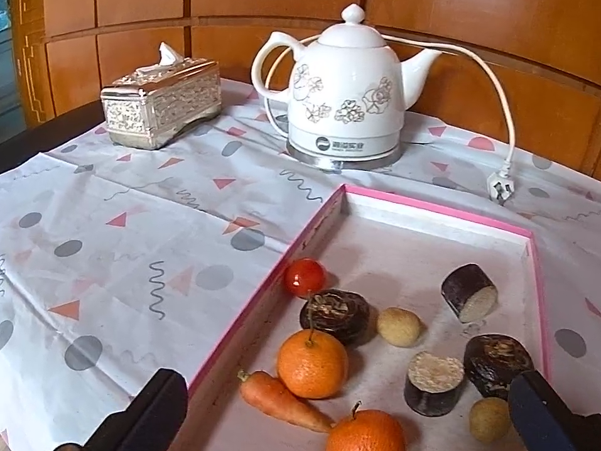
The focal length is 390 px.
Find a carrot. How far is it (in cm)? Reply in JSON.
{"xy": [282, 401], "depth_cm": 19.3}
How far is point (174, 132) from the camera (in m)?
0.51
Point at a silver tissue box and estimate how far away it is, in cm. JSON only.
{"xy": [162, 103], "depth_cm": 46.7}
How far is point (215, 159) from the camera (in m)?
0.46
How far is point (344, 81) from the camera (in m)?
0.40
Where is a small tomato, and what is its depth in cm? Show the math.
Pixel: (305, 277)
Opposite edges: (284, 287), (323, 268)
Apparent span = sqrt((323 - 284)^2 + (287 - 268)^2) = 43 px
Physical span ≈ 3.1 cm
Distance from the camera = focal length * physical span / apparent span = 390 * 3.1 / 43 = 28.1 cm
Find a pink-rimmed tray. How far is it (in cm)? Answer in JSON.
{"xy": [533, 294], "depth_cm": 27.6}
